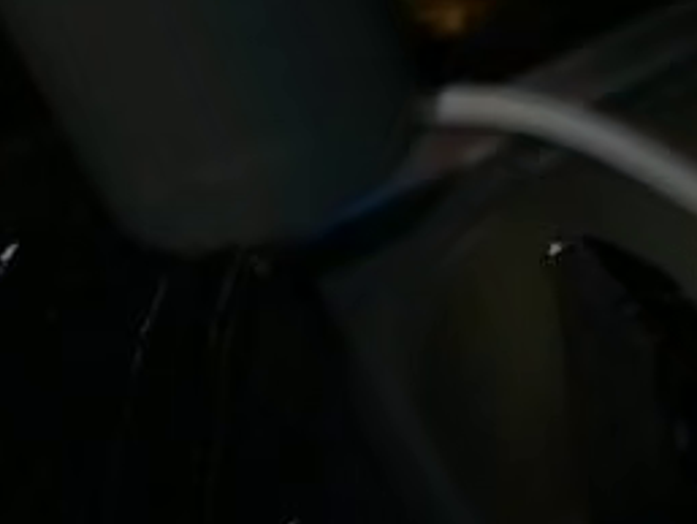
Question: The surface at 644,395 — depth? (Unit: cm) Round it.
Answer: 8

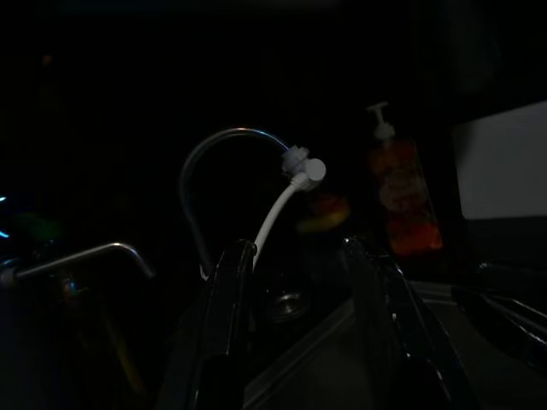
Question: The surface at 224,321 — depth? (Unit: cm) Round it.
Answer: 7

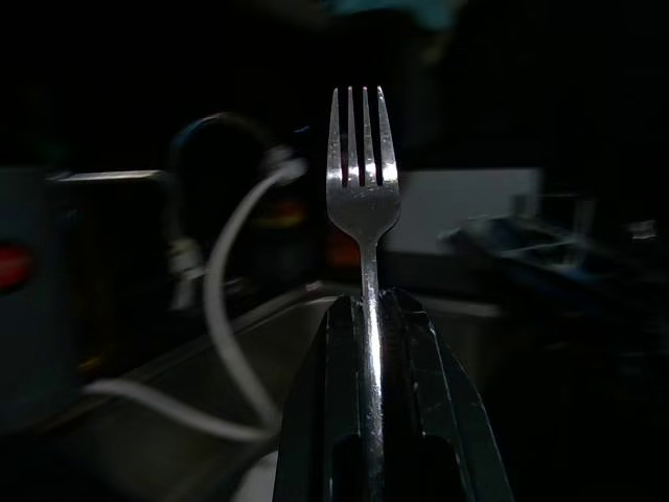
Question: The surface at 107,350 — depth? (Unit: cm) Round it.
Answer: 53

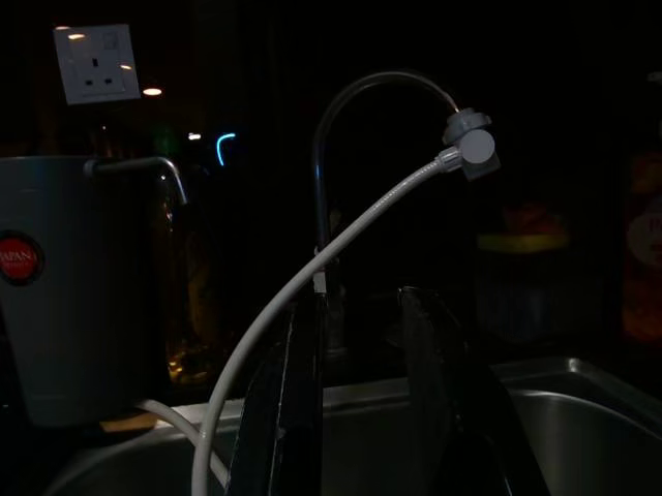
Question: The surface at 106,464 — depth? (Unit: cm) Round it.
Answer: 38

